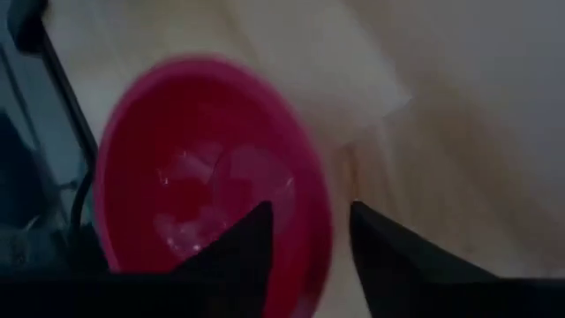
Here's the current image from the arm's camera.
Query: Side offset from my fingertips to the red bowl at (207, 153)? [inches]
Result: 1.8 inches left
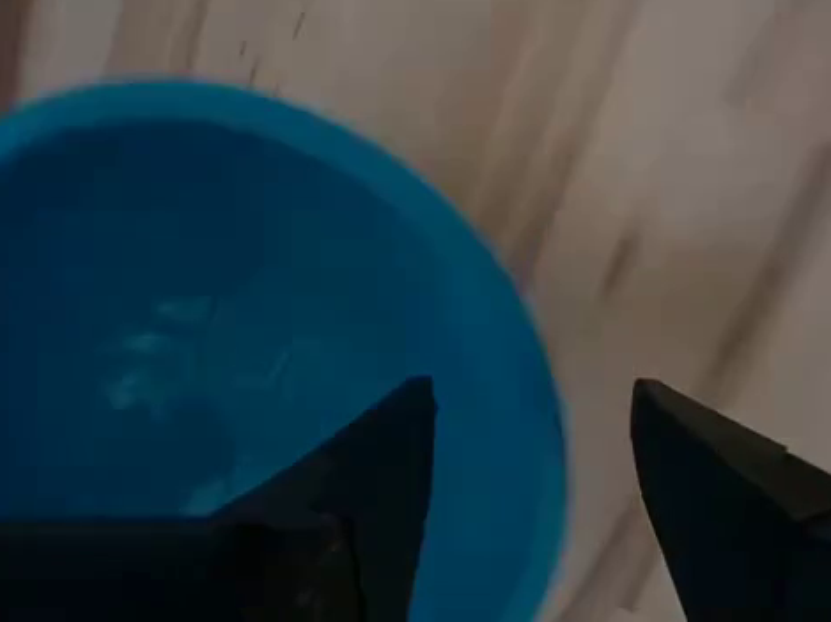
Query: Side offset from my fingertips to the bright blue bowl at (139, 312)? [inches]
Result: 4.1 inches left
